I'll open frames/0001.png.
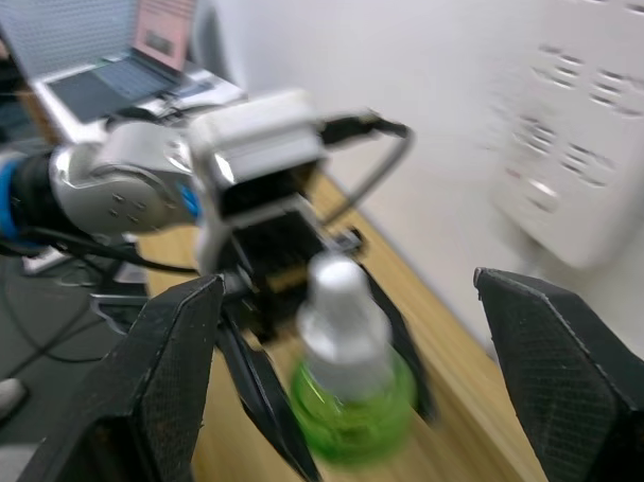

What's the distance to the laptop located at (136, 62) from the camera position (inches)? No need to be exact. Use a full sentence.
The photo places the laptop located at (136, 62) at a depth of 39 inches.
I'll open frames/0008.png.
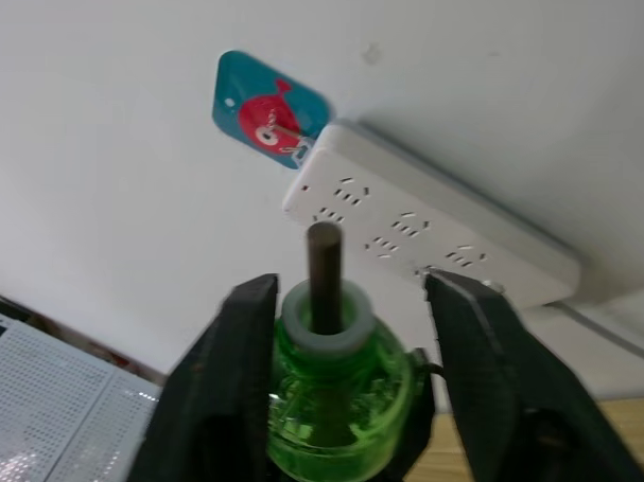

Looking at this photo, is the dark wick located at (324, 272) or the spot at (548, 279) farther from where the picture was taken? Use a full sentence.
In terms of distance to the camera, between the dark wick located at (324, 272) and the spot at (548, 279) the larger belongs to the spot at (548, 279).
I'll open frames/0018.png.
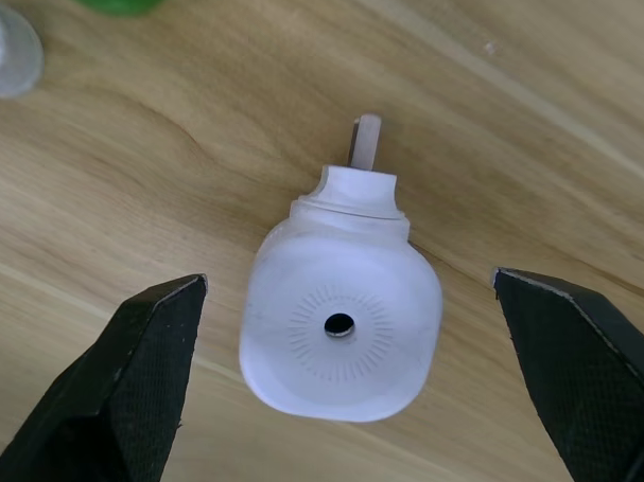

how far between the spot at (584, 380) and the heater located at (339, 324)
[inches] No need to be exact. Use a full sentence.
The distance of the spot at (584, 380) from the heater located at (339, 324) is about 2 inches.
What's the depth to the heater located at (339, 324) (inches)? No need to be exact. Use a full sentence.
The heater located at (339, 324) lies at roughly 4 inches from the camera.
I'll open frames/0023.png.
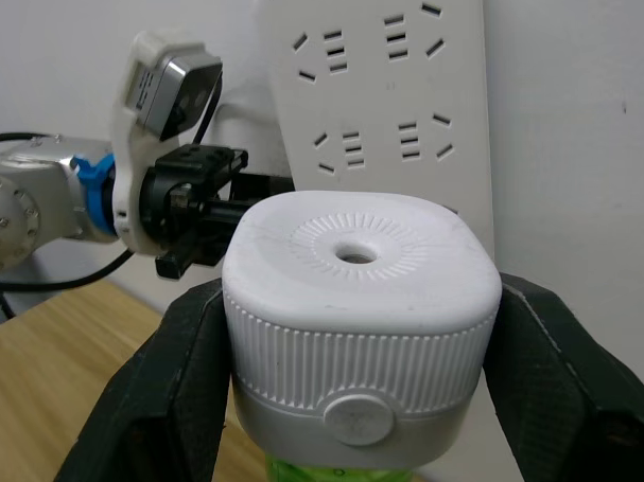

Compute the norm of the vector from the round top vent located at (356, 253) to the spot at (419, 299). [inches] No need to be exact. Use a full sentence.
The straight-line distance between the round top vent located at (356, 253) and the spot at (419, 299) is 1 inch.
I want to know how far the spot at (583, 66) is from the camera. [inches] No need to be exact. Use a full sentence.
The z-distance from the camera to the spot at (583, 66) is 6 inches.
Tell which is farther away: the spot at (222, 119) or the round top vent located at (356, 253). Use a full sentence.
In this photo, of the spot at (222, 119) and the round top vent located at (356, 253), the more distant one is the spot at (222, 119).
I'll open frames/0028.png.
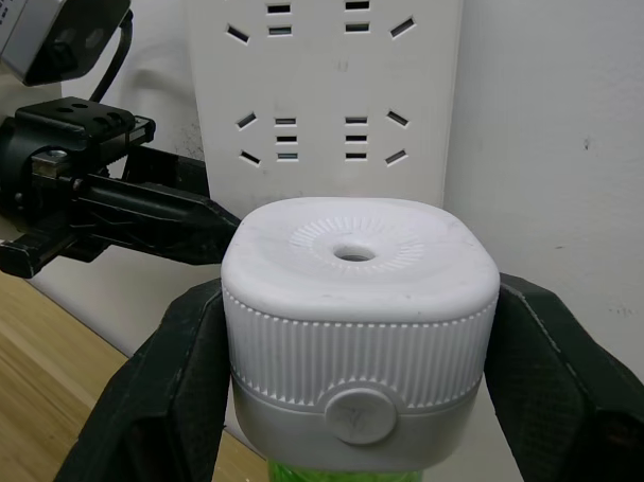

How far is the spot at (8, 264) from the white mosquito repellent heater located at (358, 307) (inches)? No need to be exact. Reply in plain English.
Straight-line distance, the spot at (8, 264) to the white mosquito repellent heater located at (358, 307): 5 inches.
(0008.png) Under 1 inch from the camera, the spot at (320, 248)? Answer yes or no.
no
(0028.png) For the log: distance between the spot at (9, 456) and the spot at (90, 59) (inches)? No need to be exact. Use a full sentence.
A string stretched from the spot at (9, 456) to the spot at (90, 59) would measure 12 inches.
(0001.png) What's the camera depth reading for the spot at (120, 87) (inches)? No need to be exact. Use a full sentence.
In camera coordinates, the spot at (120, 87) has a depth of 36 inches.
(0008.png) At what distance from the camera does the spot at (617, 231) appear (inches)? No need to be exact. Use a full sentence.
As far as I can tell, the spot at (617, 231) is 9 inches from the camera.
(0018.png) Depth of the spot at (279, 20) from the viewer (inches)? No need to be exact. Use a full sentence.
From where the picture was taken, the spot at (279, 20) is about 5 inches away.
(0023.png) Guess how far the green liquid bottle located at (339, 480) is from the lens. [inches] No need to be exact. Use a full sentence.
The green liquid bottle located at (339, 480) is at a depth of 4 inches.
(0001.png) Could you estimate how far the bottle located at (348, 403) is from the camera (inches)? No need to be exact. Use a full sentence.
The distance between the lens and the bottle located at (348, 403) is 6 inches.
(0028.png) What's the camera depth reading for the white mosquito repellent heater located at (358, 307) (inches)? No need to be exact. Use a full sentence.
The white mosquito repellent heater located at (358, 307) lies at roughly 3 inches from the camera.
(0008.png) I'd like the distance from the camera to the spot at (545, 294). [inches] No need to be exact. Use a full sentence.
In camera coordinates, the spot at (545, 294) has a depth of 10 inches.
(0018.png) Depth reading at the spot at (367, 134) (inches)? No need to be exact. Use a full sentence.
The distance from the camera to the spot at (367, 134) is 5 inches.
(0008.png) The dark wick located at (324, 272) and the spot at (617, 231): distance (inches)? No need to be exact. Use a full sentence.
The spot at (617, 231) lies at a distance from the dark wick located at (324, 272) of about 9 inches.
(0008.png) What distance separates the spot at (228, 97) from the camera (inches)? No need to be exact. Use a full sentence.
The spot at (228, 97) is at a depth of 10 inches.
